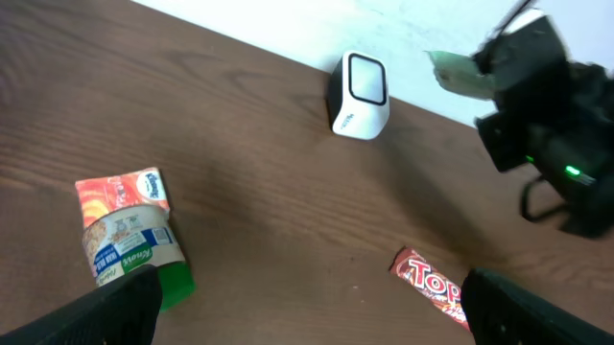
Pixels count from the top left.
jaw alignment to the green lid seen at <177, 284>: 10.8 centimetres to the left; 12.4 centimetres down
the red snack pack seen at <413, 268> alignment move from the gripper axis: 13.8 centimetres to the right; 22.5 centimetres down
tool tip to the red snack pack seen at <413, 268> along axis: 24.5 centimetres
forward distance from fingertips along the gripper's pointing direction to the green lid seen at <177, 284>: 11.9 centimetres
